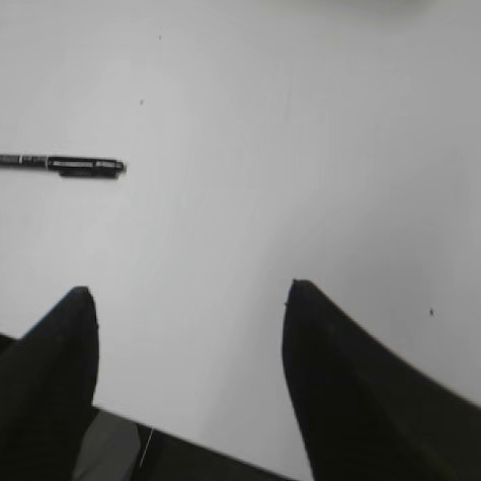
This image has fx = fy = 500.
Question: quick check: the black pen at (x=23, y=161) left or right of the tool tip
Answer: left

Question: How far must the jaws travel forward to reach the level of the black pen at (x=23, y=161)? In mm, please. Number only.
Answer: 217

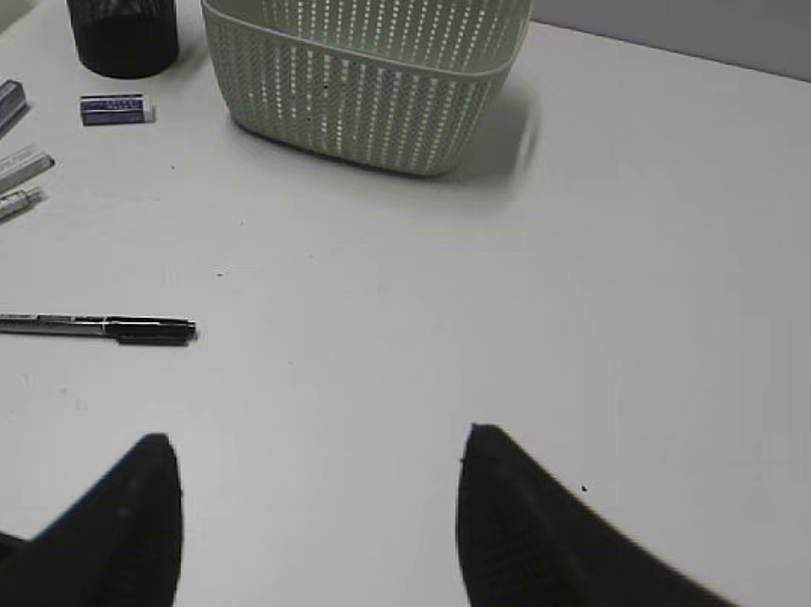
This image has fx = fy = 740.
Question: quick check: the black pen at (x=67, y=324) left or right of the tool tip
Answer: left

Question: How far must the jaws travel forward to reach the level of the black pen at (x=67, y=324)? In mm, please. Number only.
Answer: 276

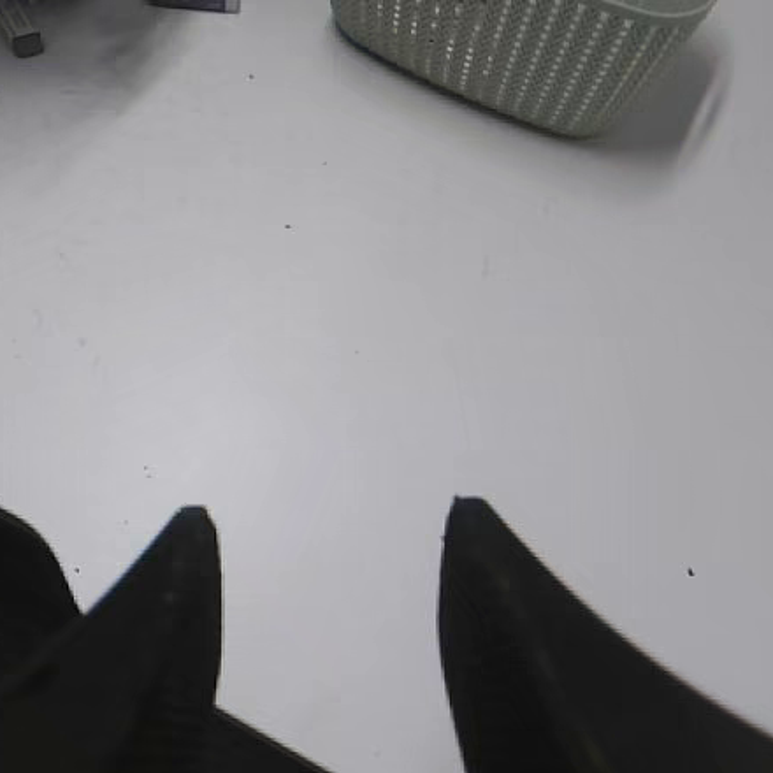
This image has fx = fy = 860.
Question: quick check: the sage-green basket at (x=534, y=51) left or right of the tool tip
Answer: right

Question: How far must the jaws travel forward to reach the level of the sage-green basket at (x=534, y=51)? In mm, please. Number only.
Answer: 352

